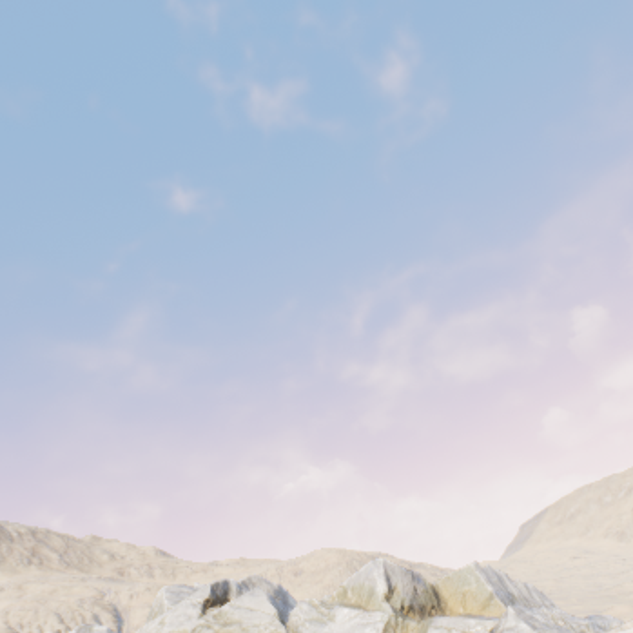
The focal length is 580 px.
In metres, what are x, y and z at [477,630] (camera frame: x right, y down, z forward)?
(7.52, 14.68, 24.77)

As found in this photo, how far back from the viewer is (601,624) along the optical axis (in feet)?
103

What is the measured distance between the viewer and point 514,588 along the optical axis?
36.0 metres

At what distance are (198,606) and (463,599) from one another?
17512 millimetres

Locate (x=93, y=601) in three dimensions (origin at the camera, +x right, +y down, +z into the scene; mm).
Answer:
(-25889, 34190, 67284)

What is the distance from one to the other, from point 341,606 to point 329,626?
4.77ft

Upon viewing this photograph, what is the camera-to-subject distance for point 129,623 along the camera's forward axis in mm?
62851

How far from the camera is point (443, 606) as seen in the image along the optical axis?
108 ft

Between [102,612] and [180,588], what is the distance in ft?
85.7

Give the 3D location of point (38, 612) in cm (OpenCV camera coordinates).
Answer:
(-3019, 3320, 6331)

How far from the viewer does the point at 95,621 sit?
62186 millimetres

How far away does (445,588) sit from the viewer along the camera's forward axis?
1338 inches

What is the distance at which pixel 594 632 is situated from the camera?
95.0ft

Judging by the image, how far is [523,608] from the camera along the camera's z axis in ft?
85.9

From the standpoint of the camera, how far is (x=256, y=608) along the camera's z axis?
119ft
